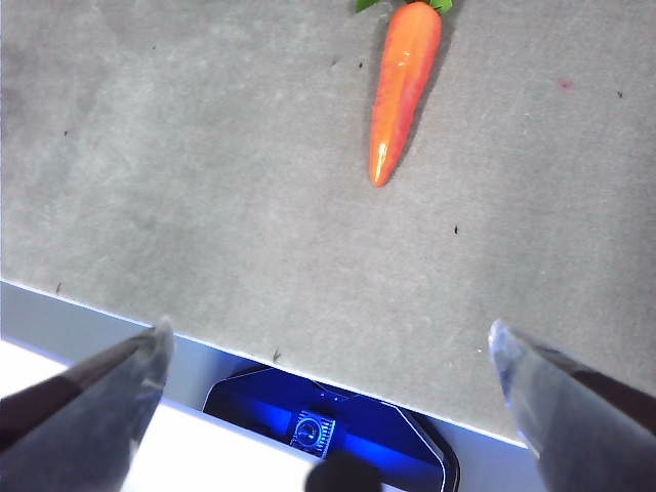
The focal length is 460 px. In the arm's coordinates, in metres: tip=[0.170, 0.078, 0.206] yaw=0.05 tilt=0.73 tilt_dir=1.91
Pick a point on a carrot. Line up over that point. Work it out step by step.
Carrot: at (415, 26)
Where the gripper would land: (403, 371)
Gap right in the image ≈ 0.021 m
Gap up in the image ≈ 0.244 m
Image right, in the arm's axes = (cos(yaw), sin(yaw)) = (cos(0.05), sin(0.05)) = (0.999, 0.050)
Image up, in the arm's axes = (-sin(yaw), cos(yaw)) = (-0.050, 0.999)
Move = gap right * image right + gap up * image up = 0.021 * (0.999, 0.050) + 0.244 * (-0.050, 0.999) = (0.009, 0.245) m
Goal = tip + move = (0.170, 0.078) + (0.009, 0.245) = (0.179, 0.323) m
Length of the move = sqrt(0.009^2 + 0.245^2) = 0.245 m
Lined up before moving (within 0.02 m)? 0.245 >= 0.02, so no
